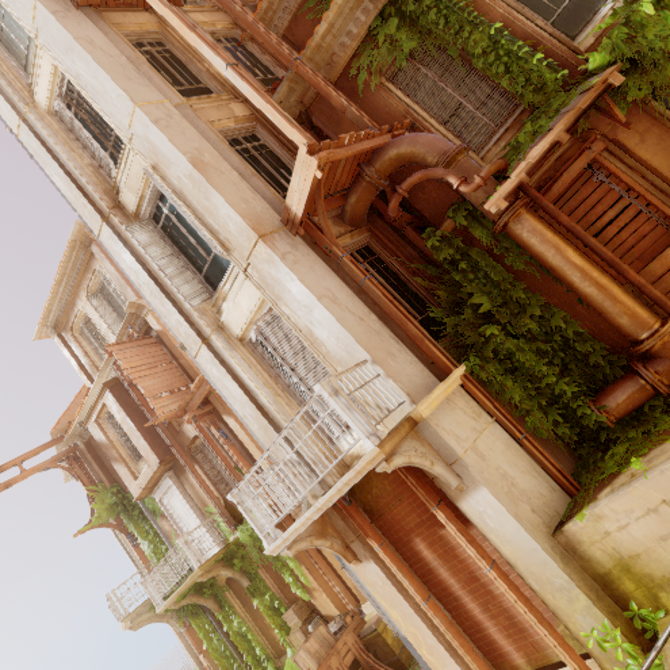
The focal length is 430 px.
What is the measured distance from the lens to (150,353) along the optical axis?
15541 mm

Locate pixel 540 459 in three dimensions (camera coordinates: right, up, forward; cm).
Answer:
(307, -185, 636)

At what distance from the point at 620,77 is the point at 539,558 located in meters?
6.42

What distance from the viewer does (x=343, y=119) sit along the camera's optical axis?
880 centimetres

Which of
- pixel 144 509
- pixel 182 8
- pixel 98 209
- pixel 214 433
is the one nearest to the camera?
pixel 98 209

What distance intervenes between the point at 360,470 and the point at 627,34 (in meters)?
7.54

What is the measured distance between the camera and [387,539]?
768cm

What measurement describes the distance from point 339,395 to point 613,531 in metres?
3.89

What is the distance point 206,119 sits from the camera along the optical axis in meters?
9.29

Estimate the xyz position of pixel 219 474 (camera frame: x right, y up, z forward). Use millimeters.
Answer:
(-4220, -5114, 16077)

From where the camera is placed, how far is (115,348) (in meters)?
14.8

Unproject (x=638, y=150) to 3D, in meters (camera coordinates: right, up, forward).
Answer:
(4.84, 2.94, 6.76)

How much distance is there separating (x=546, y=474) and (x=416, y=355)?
103 inches

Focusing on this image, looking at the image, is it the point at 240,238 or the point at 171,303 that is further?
the point at 171,303

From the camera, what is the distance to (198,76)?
1058 cm

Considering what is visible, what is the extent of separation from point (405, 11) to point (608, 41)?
371 centimetres

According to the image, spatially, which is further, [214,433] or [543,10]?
[214,433]

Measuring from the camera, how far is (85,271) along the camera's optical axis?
17488mm

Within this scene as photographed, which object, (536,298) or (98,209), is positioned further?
(98,209)

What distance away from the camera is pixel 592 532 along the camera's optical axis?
18.1 ft

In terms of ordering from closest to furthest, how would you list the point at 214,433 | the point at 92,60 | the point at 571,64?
the point at 571,64
the point at 92,60
the point at 214,433

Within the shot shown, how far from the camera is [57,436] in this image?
1999cm

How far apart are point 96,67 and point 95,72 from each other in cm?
11
